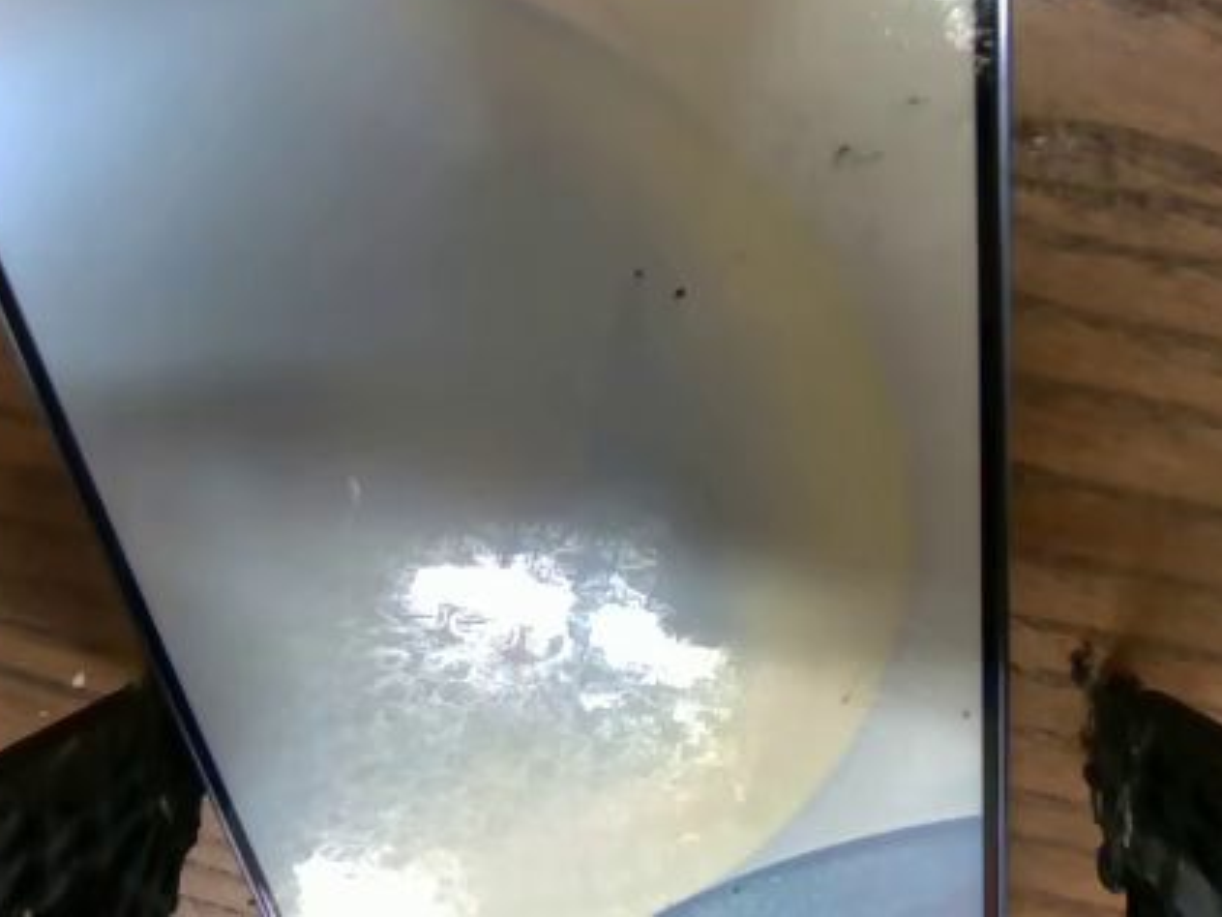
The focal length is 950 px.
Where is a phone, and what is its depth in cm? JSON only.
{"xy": [474, 172], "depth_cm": 7.2}
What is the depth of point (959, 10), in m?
0.07
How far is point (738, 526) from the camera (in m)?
0.08
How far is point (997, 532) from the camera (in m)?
0.09
